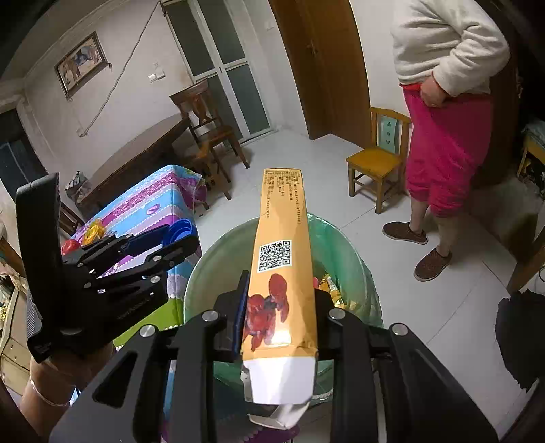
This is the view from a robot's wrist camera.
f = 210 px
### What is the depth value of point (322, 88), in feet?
5.0

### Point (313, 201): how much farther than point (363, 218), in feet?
0.7

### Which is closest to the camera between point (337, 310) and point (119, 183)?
point (337, 310)

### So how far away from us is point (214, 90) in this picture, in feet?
5.9

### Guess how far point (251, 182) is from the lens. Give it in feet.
5.5

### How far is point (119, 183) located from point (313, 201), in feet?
3.9

